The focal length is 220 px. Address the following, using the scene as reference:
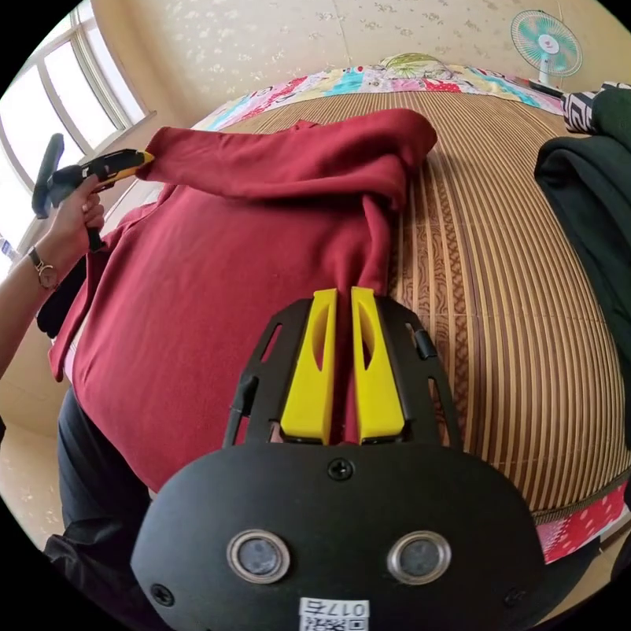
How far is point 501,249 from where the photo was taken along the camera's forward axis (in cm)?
14.2

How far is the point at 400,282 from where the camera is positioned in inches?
6.40

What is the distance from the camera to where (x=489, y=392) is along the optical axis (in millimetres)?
109

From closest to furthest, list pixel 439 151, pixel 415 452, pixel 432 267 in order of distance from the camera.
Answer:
pixel 415 452 < pixel 432 267 < pixel 439 151

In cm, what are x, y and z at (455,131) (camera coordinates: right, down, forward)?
(22.6, -30.5, 23.8)

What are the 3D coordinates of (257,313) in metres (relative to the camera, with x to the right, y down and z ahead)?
(-0.045, -0.001, 0.168)

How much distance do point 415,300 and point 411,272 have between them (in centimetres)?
2.6

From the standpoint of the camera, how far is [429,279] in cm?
15.5

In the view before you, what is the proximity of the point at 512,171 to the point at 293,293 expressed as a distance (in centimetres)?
31.7

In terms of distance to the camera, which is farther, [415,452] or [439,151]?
[439,151]

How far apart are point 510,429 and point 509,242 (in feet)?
0.508

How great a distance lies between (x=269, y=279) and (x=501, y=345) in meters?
0.182

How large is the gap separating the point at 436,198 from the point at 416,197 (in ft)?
0.069

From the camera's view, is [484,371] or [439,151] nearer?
[484,371]

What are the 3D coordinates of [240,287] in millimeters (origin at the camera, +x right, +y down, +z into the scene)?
(-64, -23, 183)

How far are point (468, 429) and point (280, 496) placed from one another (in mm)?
121

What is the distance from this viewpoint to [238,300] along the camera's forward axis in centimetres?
17.8

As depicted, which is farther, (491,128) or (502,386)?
(491,128)

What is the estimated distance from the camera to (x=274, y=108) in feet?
1.815

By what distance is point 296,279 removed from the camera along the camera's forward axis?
0.170 meters

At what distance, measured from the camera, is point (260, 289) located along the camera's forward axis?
0.176 m

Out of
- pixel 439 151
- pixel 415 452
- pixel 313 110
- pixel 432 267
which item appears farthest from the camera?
pixel 313 110

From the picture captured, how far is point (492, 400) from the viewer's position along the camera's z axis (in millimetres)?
106
